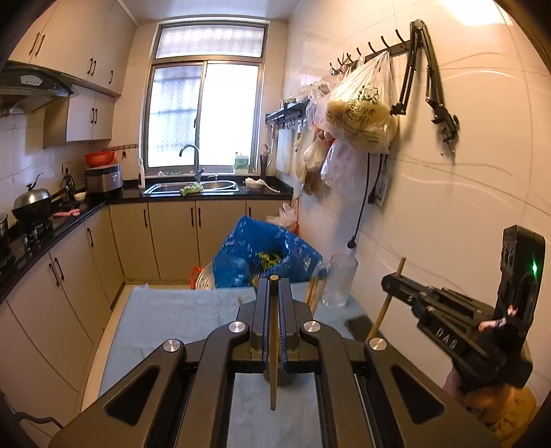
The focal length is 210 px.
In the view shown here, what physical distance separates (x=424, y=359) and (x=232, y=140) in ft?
6.991

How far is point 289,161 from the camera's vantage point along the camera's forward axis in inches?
61.66

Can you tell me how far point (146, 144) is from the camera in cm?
169.4

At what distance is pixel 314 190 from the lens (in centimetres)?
116.8

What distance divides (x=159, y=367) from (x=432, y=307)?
171 mm

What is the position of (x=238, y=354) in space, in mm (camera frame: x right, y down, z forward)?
(-13, 45, 67)

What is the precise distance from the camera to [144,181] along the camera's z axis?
154.0 centimetres

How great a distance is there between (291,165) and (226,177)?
66.4cm

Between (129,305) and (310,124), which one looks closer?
(129,305)

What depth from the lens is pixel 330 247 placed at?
102.7cm

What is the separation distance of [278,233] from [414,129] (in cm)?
69.5

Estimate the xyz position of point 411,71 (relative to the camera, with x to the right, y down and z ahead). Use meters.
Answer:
(0.401, -0.461, 0.387)

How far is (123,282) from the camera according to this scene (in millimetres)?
1474

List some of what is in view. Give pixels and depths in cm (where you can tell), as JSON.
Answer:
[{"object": "blue bag", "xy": [261, 255], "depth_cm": 96.0}, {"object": "table", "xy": [172, 316], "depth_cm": 48.8}, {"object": "wooden chopstick", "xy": [273, 361]}]

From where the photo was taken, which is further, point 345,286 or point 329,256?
point 329,256

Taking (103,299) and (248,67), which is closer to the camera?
(103,299)

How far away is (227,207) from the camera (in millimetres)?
1492

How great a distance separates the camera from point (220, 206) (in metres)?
1.478
